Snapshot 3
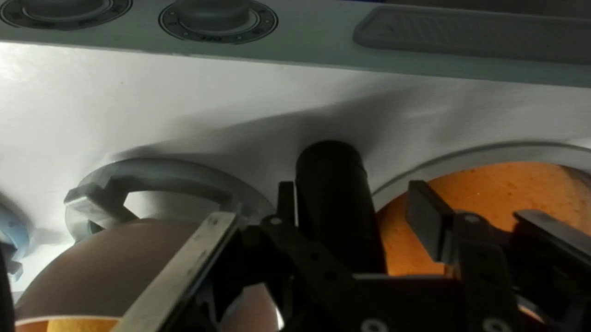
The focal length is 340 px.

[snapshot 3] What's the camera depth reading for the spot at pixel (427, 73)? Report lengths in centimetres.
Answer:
14.4 centimetres.
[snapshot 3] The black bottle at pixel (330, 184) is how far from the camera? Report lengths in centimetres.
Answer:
14.7 centimetres.
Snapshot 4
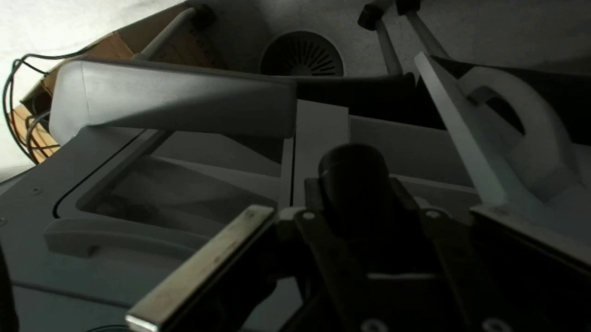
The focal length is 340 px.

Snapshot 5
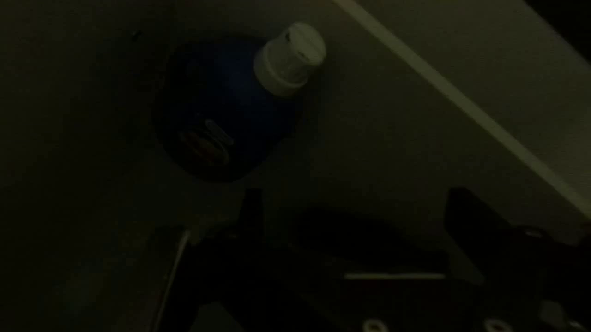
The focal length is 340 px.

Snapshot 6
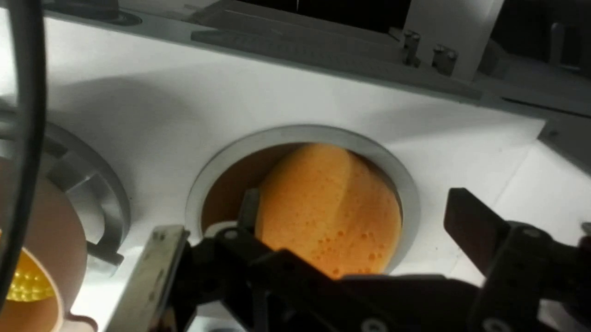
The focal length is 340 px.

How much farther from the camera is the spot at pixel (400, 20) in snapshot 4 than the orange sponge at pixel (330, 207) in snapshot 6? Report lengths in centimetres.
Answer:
63.7 centimetres.
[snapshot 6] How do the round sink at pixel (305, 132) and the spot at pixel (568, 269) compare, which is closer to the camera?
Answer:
The spot at pixel (568, 269).
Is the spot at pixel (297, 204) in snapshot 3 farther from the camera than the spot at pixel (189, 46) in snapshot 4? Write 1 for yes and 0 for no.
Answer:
0
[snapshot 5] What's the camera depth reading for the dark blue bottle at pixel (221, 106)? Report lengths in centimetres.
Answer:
16.4 centimetres.
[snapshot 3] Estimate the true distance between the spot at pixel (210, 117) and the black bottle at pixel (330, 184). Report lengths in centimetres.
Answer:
6.5 centimetres.
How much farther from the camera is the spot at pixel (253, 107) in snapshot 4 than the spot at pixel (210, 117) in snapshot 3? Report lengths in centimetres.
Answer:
11.7 centimetres.
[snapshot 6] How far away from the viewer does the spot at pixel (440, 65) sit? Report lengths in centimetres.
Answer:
32.7 centimetres.
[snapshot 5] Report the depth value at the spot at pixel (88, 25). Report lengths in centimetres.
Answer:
14.1 centimetres.
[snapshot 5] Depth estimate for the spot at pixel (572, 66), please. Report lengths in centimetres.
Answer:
20.9 centimetres.
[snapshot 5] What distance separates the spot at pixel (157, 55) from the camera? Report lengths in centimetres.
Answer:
20.4 centimetres.
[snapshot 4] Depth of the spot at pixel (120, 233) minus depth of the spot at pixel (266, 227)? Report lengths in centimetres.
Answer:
8.5 centimetres.
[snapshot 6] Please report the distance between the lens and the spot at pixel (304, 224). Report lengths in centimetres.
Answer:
20.6 centimetres.
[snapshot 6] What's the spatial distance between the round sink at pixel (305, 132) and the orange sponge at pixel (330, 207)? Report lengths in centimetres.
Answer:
4.9 centimetres.
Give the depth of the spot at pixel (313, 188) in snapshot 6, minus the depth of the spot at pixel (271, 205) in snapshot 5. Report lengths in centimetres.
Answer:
-5.0 centimetres.
